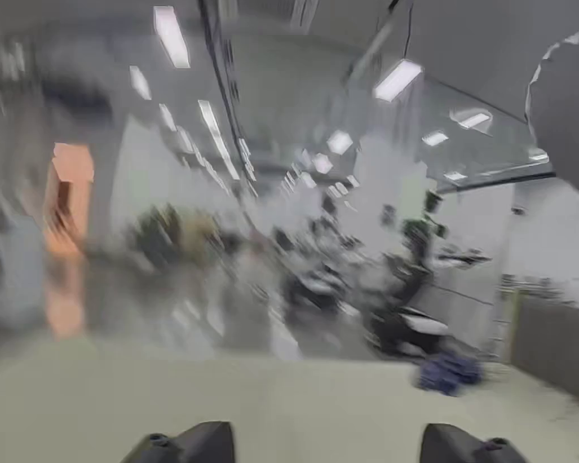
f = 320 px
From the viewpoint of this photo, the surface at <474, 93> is 22 feet away.
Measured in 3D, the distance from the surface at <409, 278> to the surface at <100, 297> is 12 feet.
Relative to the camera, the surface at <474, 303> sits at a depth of 10 feet.
